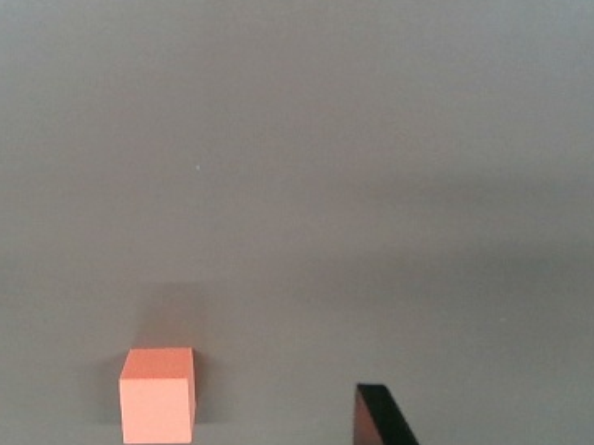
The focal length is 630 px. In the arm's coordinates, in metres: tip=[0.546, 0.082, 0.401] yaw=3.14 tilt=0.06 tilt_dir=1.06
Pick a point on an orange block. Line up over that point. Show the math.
Orange block: pixel (158, 379)
Spot straight below the gripper: (215, 155)
Offset right in the picture ≈ -0.053 m
Offset up in the picture ≈ -0.191 m
Picture right, in the arm's axes = (cos(yaw), sin(yaw)) = (cos(3.14), sin(3.14)) = (-1.000, 0.002)
Picture up, in the arm's axes = (-sin(yaw), cos(yaw)) = (-0.002, -1.000)
Move = offset right × picture right + offset up × picture up = -0.053 × (-1.000, 0.002) + (-0.191) × (-0.002, -1.000) = (0.053, 0.191) m
Target = tip + move = (0.546, 0.082) + (0.053, 0.191) = (0.599, 0.273) m
Length of the move = √(0.053² + 0.191²) = 0.198 m
Already lined up (within 0.02 m)? 0.198 ≥ 0.02, so no
